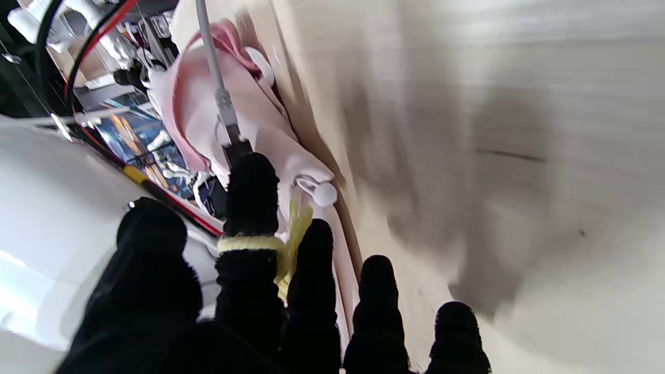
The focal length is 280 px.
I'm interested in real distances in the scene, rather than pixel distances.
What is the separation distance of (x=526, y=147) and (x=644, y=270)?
1.73 inches

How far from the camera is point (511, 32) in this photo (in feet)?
0.250

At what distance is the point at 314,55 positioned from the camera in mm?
172

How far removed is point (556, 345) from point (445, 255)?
54mm

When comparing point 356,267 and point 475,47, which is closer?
point 475,47

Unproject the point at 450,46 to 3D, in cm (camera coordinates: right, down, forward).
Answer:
(4.4, -4.9, 9.4)

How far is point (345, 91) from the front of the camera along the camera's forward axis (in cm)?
16.0

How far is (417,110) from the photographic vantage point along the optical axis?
119 mm

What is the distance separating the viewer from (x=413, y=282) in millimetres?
192

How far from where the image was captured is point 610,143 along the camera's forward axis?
68 mm

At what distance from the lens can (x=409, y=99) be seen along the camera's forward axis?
12.1 centimetres

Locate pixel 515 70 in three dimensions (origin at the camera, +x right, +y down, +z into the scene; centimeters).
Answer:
(5.6, -3.5, 8.0)

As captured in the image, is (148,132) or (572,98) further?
(148,132)

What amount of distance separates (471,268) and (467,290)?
17 millimetres

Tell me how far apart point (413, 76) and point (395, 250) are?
119mm

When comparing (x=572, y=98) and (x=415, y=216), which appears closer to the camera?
(x=572, y=98)

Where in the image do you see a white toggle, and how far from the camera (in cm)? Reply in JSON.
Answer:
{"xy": [324, 194], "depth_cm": 22.7}

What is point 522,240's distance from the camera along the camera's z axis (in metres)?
0.103
